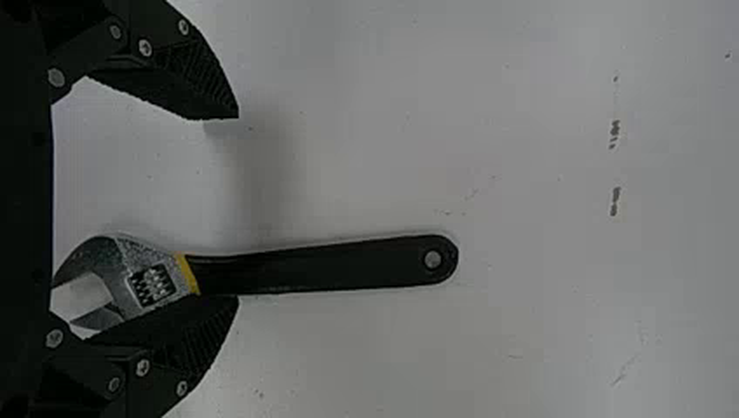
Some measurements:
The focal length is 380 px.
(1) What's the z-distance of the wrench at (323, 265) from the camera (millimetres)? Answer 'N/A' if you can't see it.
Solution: 185 mm.
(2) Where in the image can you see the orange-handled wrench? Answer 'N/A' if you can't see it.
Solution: N/A
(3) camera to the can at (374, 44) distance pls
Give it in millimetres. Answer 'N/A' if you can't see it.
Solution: N/A
